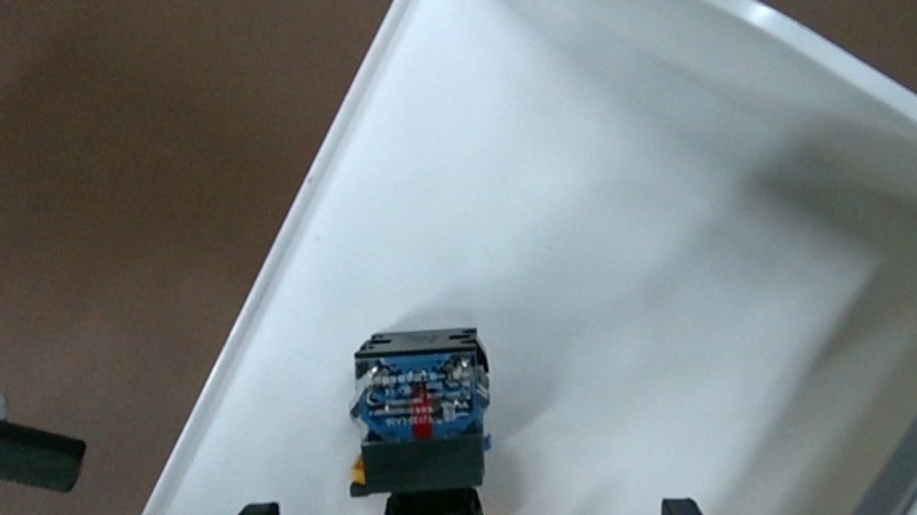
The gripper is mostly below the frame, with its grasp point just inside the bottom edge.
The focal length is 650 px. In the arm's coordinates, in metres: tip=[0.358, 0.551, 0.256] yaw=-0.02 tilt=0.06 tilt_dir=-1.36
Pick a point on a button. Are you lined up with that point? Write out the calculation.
Button: at (420, 449)
Spot straight below the gripper: (473, 487)
Offset right in the image ≈ -0.014 m
Offset up in the image ≈ 0.012 m
Image right, in the arm's axes = (cos(yaw), sin(yaw)) = (cos(-0.02), sin(-0.02)) = (1.000, -0.020)
Image up, in the arm's axes = (-sin(yaw), cos(yaw)) = (0.020, 1.000)
Move = offset right * image right + offset up * image up = -0.014 * (1.000, -0.020) + 0.012 * (0.020, 1.000) = (-0.014, 0.012) m
New position = tip + move = (0.358, 0.551) + (-0.014, 0.012) = (0.344, 0.563) m
Length of the move = sqrt((-0.014)^2 + 0.012^2) = 0.018 m
Lined up (within 0.02 m)? 0.018 < 0.02, so yes
